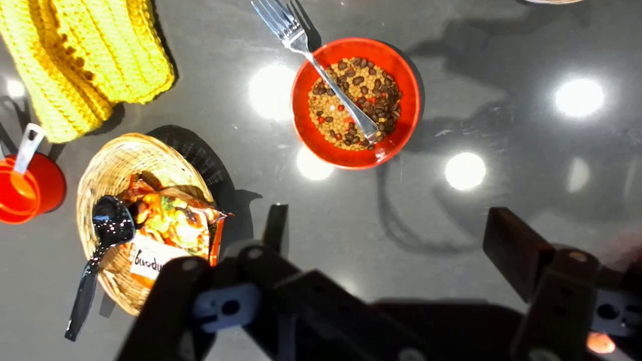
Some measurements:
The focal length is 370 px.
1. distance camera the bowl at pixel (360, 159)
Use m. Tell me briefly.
The depth is 0.427 m.
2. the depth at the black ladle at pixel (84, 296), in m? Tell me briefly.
0.463 m or so.
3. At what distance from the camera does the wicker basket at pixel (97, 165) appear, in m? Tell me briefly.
About 0.422 m.
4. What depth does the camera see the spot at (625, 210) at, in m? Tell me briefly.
The depth is 0.458 m.
